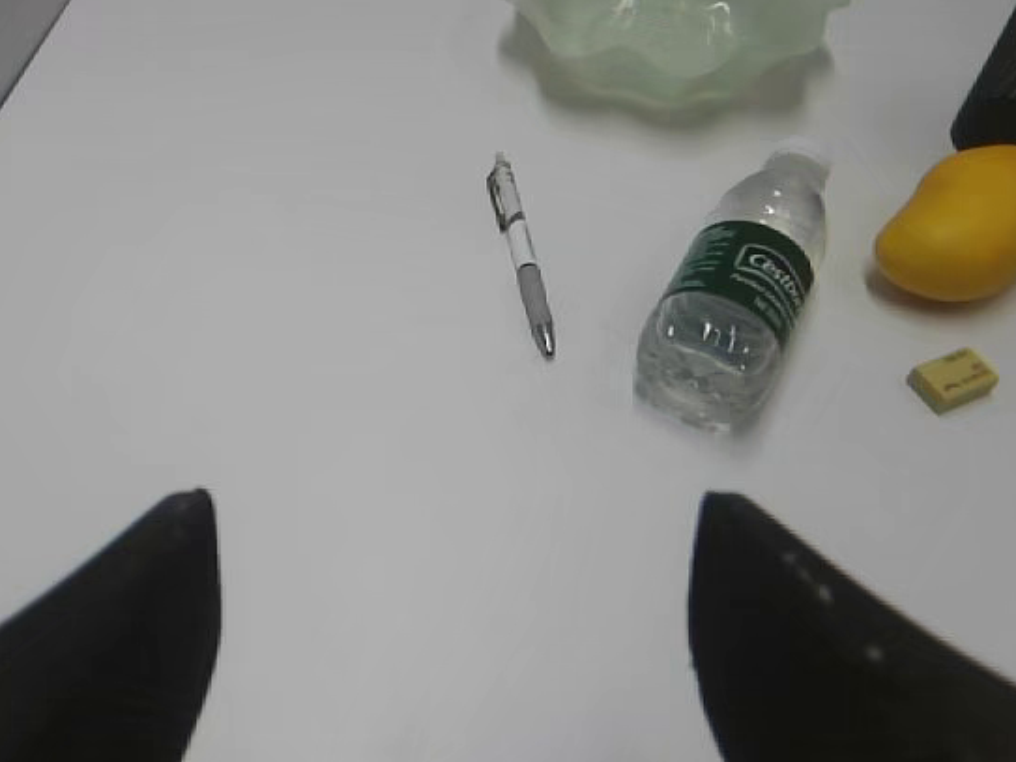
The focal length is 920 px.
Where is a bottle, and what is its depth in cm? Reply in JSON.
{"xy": [719, 326], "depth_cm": 38.7}
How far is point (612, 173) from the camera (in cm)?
53.0
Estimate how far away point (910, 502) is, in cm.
39.0
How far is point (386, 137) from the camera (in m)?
0.549
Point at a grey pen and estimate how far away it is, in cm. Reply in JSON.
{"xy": [502, 190], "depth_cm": 51.2}
